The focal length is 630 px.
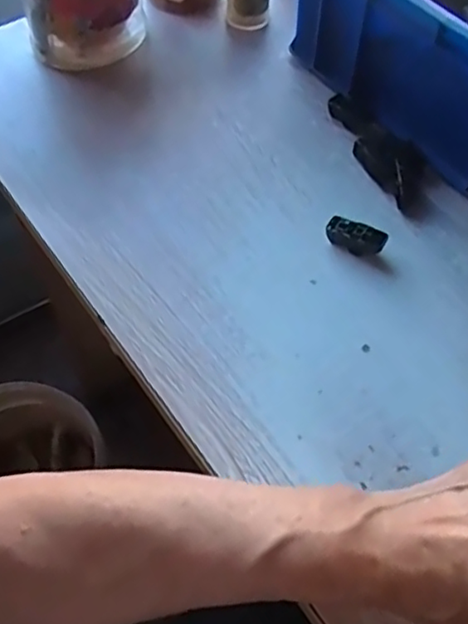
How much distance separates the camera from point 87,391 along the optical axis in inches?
51.82

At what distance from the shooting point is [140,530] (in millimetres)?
319

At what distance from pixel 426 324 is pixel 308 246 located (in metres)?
0.108

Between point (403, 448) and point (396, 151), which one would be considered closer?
point (403, 448)

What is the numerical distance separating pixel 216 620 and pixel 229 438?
10.75 inches

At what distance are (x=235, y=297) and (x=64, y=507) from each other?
0.205m

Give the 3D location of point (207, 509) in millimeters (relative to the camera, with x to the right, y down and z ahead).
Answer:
(-14, 103, 332)

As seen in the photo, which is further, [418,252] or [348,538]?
[418,252]

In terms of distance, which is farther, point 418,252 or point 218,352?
point 418,252

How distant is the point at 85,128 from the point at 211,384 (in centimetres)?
28.1

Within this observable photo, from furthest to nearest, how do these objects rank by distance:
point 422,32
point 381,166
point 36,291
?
point 36,291
point 381,166
point 422,32

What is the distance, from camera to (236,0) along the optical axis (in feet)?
1.997

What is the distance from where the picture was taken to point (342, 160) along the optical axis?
1.785 ft

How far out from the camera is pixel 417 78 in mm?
489

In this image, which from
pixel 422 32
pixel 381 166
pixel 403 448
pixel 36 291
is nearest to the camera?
pixel 403 448

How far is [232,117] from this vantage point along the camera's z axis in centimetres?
57.1

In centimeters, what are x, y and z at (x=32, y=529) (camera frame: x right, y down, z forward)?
(-9.9, 10.7, 31.2)

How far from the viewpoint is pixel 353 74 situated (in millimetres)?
550

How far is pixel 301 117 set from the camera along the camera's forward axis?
57.3 centimetres

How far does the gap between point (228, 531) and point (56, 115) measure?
41.8 centimetres

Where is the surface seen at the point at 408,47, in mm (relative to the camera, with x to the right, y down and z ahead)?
(136, -206, 481)

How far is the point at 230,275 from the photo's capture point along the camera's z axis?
48.1 centimetres

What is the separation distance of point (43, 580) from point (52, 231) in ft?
0.914
